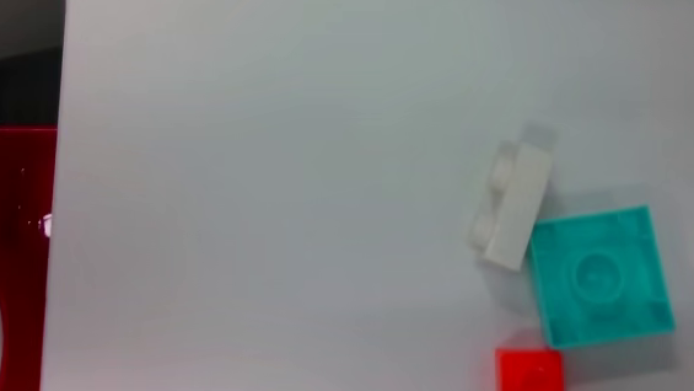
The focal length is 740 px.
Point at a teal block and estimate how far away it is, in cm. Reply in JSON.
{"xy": [600, 274], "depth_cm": 19.1}
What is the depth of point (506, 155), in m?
0.20
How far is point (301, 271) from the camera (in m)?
0.20
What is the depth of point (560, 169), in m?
0.20
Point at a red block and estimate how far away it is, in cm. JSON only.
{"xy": [531, 380], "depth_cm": 18.7}
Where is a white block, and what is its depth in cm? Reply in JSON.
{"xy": [512, 204], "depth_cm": 19.1}
